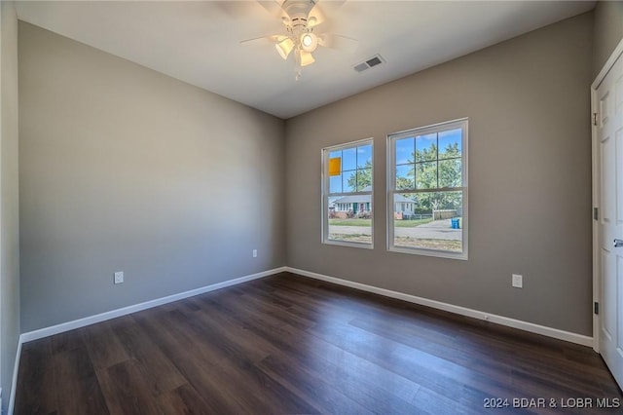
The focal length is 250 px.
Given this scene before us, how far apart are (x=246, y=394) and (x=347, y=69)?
322 cm

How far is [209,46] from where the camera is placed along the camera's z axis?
2.50m

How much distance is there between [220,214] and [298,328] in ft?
6.58

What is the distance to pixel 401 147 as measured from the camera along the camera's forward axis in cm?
322

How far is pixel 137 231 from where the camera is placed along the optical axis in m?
2.82

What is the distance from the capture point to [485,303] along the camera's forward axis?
8.30 ft

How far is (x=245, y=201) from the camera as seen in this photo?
3.94 meters

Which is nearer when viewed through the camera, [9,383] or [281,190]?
[9,383]

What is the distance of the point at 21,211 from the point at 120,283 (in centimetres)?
105

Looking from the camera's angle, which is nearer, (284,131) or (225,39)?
(225,39)

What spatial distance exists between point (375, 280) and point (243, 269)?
6.53 ft

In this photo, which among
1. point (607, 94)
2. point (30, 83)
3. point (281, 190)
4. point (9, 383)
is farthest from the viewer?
point (281, 190)

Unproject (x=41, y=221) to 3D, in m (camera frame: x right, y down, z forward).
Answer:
(-2.43, 0.13, 2.24)

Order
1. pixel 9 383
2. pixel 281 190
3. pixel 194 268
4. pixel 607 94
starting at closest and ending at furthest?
pixel 9 383 → pixel 607 94 → pixel 194 268 → pixel 281 190

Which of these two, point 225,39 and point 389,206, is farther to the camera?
point 389,206

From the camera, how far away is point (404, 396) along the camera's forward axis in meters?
1.54

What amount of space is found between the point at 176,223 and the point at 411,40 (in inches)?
131

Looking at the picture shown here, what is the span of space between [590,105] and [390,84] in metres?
1.87

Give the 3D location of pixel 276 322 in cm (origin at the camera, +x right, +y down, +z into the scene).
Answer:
(-35, 117, 253)

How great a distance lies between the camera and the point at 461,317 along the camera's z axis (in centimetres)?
260

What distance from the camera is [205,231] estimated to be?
344 centimetres

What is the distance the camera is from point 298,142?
171 inches

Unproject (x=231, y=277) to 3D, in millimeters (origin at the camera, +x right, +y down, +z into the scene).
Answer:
(-1201, 1041, 3719)
